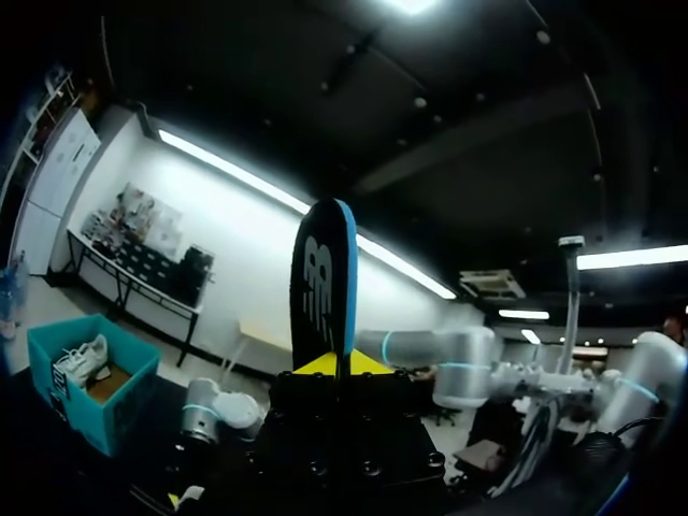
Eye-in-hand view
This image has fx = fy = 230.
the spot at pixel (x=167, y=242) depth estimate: 87.9 in
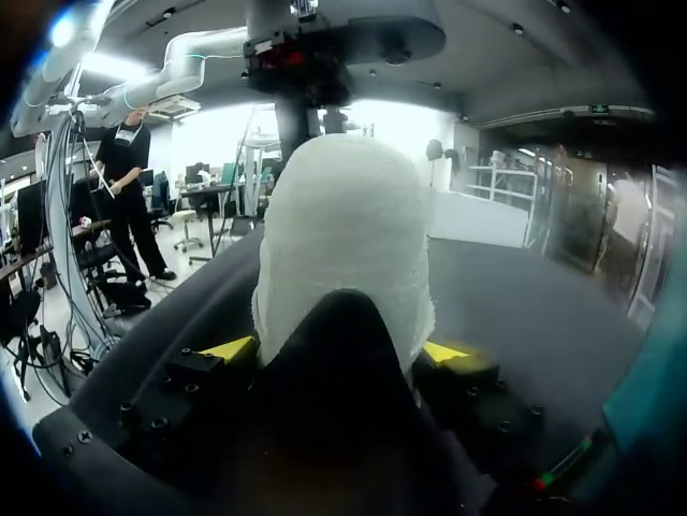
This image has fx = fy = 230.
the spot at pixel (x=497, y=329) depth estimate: 6.2 in
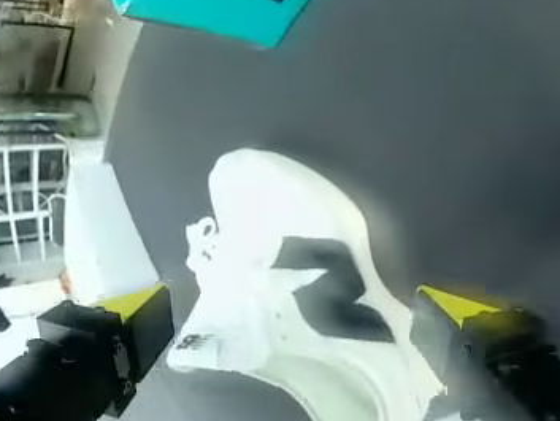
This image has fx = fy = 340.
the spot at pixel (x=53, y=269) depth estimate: 165.8 in
